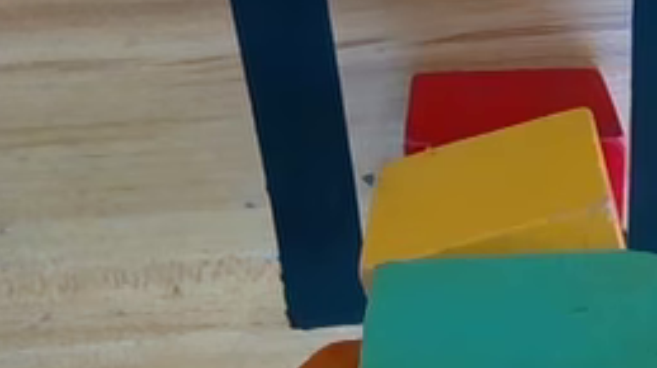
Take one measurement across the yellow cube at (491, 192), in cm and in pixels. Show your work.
True span ≈ 3.8 cm
Endpoints: (370, 210), (604, 177)
Span in the image = sqrt((604 - 370)^2 + (210 - 177)^2) = 236 px
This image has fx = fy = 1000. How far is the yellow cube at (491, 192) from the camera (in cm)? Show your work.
Depth = focal length * true span / span in the image = 1000 * 3.8 / 236 = 16.1 cm
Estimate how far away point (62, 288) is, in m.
0.239
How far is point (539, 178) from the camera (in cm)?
15.4
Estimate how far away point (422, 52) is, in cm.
20.9
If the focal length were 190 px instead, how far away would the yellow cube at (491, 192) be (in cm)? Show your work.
Depth = focal length * true span / span in the image = 190 * 3.8 / 236 = 3.1 cm
